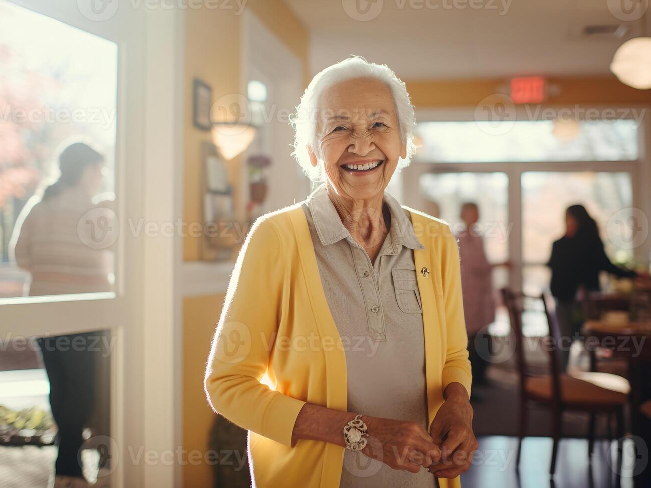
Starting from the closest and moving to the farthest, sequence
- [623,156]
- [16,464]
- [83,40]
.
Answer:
[16,464] < [83,40] < [623,156]

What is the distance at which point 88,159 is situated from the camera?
235cm

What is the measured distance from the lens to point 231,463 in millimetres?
2911

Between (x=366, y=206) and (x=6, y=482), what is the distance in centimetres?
152

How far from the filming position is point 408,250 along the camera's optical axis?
4.33ft

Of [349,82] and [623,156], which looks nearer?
[349,82]

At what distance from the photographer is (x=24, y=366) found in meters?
1.96

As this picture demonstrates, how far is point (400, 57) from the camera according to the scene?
18.5 feet

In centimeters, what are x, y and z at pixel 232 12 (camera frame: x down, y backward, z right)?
(-132, -334, -53)

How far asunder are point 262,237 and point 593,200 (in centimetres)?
618

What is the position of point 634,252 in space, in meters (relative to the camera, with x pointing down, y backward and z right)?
(0.09, -6.28, 3.34)

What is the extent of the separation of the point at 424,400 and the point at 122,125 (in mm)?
1875

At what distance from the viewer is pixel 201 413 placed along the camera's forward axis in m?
2.92

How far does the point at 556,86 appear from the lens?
20.4ft

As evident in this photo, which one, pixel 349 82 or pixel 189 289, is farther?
pixel 189 289

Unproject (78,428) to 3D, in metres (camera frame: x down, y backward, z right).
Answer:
(0.71, -2.27, -0.95)

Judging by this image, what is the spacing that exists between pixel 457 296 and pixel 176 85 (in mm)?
1780

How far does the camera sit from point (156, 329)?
258 cm

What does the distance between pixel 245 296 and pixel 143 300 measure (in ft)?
5.19

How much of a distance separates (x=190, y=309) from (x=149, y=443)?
0.62 meters

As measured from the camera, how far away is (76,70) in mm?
2280

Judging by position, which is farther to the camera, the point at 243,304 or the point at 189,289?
the point at 189,289

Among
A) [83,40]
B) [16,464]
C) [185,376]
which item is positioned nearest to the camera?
[16,464]
